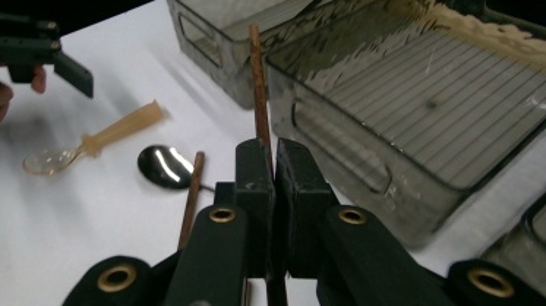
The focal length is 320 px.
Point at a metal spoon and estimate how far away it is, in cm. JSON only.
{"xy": [164, 166], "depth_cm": 25.9}
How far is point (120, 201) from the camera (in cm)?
26.0
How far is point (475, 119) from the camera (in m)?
0.269
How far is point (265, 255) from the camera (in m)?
0.073
